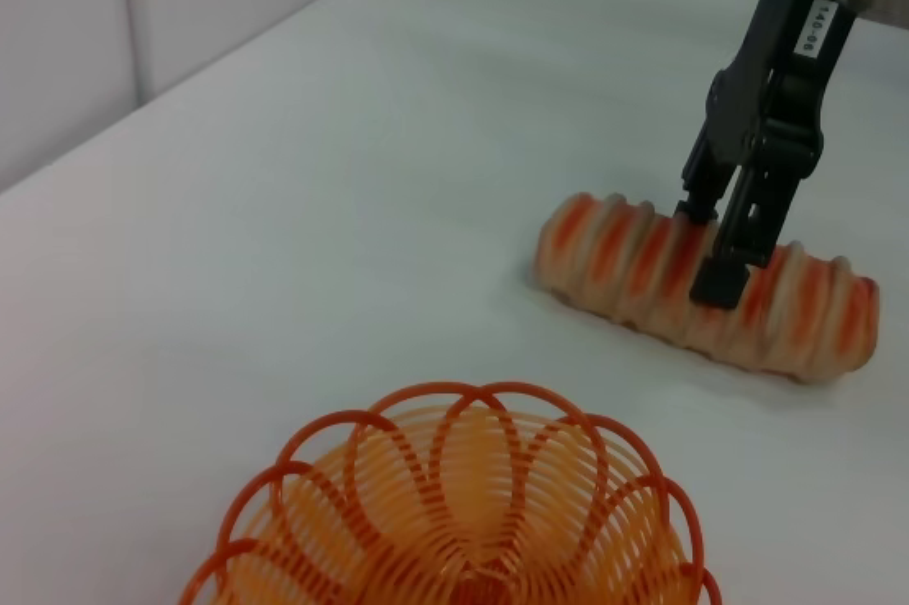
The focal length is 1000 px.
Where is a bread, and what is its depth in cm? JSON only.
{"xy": [616, 259], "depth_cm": 39.8}
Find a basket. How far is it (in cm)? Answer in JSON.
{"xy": [484, 535], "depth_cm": 30.3}
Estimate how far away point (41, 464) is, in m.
0.329
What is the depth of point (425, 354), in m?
0.389
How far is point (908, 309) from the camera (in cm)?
44.6
